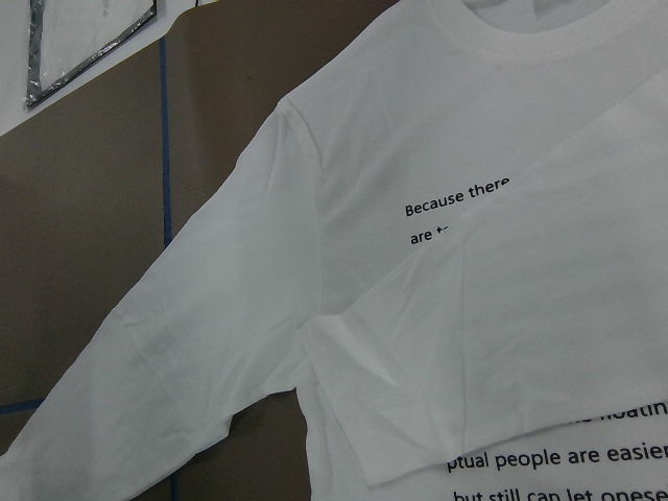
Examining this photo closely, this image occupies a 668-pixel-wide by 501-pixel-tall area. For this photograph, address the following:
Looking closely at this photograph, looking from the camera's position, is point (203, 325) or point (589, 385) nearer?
point (589, 385)

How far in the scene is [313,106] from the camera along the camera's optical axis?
1.451 feet

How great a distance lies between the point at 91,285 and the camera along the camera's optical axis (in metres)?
0.548

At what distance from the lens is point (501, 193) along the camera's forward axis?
34.2cm

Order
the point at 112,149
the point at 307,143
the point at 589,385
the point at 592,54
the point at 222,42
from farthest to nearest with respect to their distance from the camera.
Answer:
1. the point at 112,149
2. the point at 222,42
3. the point at 307,143
4. the point at 592,54
5. the point at 589,385

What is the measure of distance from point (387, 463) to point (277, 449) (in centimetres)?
9.8

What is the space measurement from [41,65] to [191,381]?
789 mm

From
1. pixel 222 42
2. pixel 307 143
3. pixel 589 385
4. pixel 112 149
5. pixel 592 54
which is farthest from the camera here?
pixel 112 149

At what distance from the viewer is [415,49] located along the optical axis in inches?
15.78

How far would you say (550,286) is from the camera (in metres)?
0.314

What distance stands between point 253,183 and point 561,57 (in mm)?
275

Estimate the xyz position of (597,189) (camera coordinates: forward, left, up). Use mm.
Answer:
(312, -170, 39)

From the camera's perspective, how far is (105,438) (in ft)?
1.590

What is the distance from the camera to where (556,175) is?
12.83 inches

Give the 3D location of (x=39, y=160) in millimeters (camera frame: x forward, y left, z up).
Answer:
(658, 405, 121)

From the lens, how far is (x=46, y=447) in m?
0.526

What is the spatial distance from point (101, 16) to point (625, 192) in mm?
885

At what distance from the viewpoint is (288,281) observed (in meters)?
0.415

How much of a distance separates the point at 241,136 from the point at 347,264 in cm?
18.5

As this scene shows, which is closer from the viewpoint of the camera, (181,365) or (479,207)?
(479,207)

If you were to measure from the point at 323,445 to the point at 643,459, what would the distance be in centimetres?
20.9

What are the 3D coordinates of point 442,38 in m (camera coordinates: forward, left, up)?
(0.391, -0.086, 0.171)

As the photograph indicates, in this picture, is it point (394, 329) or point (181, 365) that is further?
point (181, 365)
